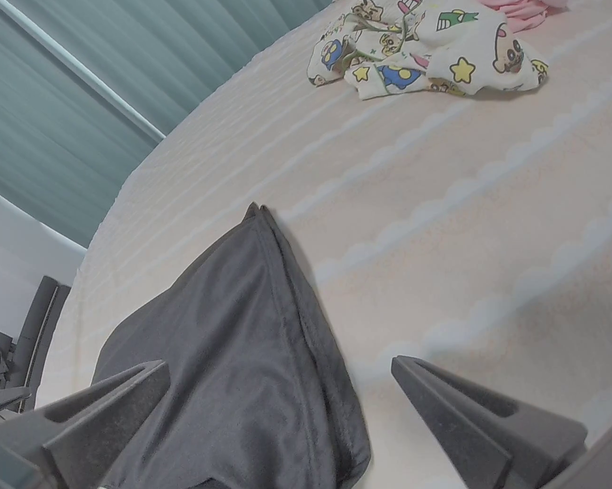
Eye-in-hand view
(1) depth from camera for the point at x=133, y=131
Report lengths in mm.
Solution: Approximately 1320 mm.
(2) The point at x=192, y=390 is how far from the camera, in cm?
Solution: It's 16.7 cm away.
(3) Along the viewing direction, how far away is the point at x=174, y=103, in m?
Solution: Depth: 1.270 m.
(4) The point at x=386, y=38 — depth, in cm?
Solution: About 25.1 cm from the camera.
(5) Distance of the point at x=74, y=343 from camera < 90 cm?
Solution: Yes
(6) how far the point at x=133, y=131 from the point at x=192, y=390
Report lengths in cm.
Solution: Looks like 180.6 cm.
